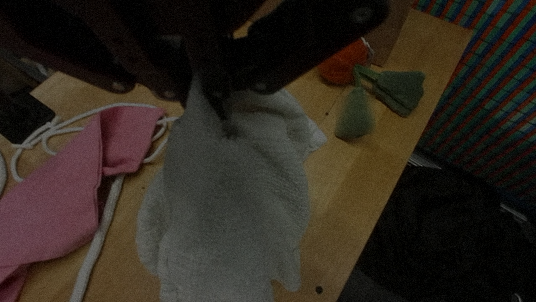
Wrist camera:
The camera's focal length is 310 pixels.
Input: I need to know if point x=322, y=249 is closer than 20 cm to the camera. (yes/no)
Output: No
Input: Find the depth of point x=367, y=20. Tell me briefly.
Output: Point x=367, y=20 lies at roughly 8.6 cm from the camera.
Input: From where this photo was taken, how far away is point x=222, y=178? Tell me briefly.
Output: Point x=222, y=178 lies at roughly 14.5 cm from the camera.
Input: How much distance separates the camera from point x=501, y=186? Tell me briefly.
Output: The camera sees point x=501, y=186 at a depth of 117.6 cm.
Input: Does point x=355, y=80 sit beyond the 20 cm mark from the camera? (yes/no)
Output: Yes
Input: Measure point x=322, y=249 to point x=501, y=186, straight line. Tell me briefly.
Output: The real-world distance between point x=322, y=249 and point x=501, y=186 is approximately 112.9 cm.
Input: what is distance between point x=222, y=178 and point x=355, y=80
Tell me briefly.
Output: Straight-line distance, point x=222, y=178 to point x=355, y=80: 39.7 cm.
